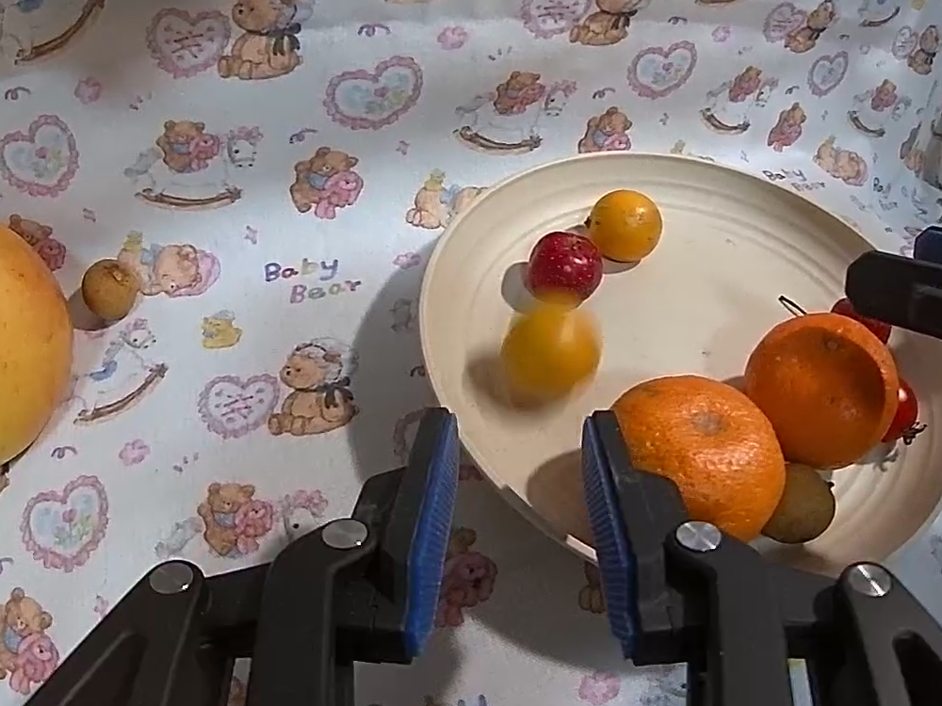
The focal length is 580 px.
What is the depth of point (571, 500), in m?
0.15
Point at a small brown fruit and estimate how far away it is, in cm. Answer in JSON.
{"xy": [110, 289], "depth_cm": 17.9}
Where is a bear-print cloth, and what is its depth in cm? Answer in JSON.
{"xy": [327, 100], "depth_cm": 19.3}
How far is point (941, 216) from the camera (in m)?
0.36
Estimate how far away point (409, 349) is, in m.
0.19
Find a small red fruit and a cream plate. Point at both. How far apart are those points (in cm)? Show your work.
Small red fruit: at (564, 265), depth ≈ 19.9 cm
Cream plate: at (753, 250), depth ≈ 24.0 cm
Difference across the image ≈ 8.9 cm
Depth difference = 24.0 − 19.9 = 4.1 cm
Total distance = √(difference across the image² + depth difference²) = √(8.9² + 4.1²) = 9.8 cm
